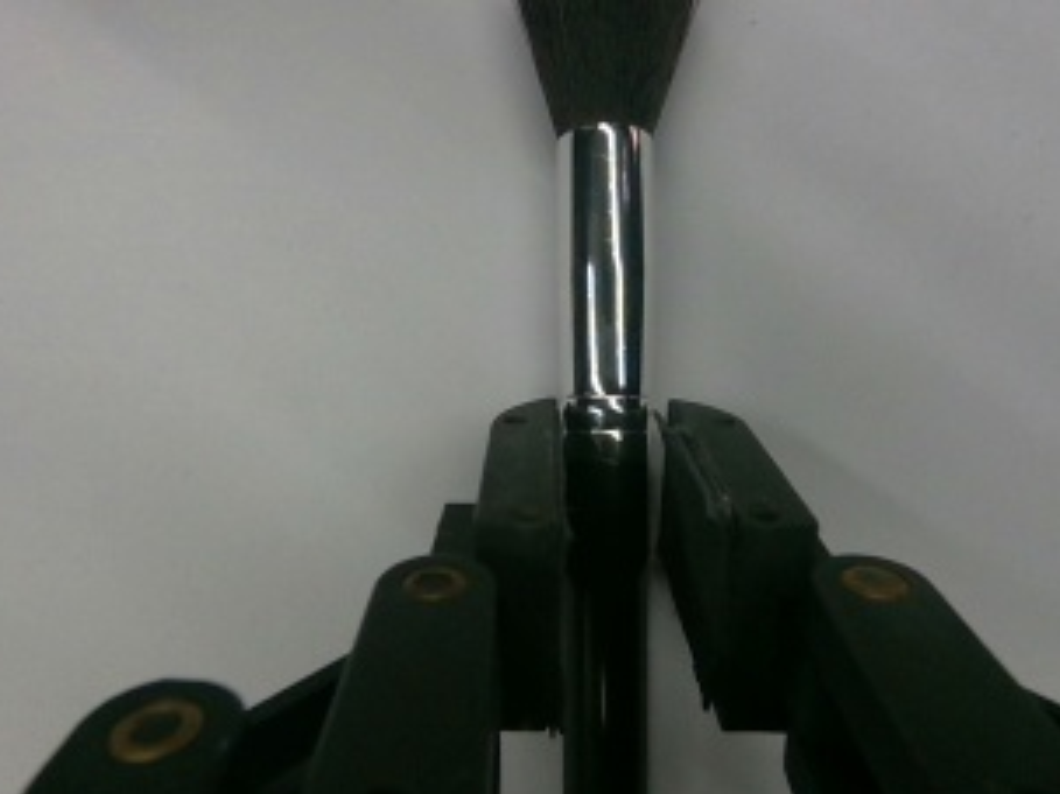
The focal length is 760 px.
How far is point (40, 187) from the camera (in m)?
0.116
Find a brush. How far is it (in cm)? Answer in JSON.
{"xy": [603, 43], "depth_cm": 8.9}
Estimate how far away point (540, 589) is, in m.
0.069
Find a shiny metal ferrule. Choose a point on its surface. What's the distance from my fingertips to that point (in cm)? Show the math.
Where the fingertips would meet: pixel (608, 463), depth ≈ 11.2 cm
Shiny metal ferrule: pixel (603, 148), depth ≈ 8.9 cm
Forward = object depth - fingertip depth = 8.9 - 11.2 = -2.3 cm
Right of the fingertips ≈ -0.2 cm
Down from the fingertips ≈ -3.8 cm
Distance = √(forward² + right² + down²) = √((-2.3)² + (-0.2)² + (-3.8)²) = 4.4 cm
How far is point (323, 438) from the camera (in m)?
0.112
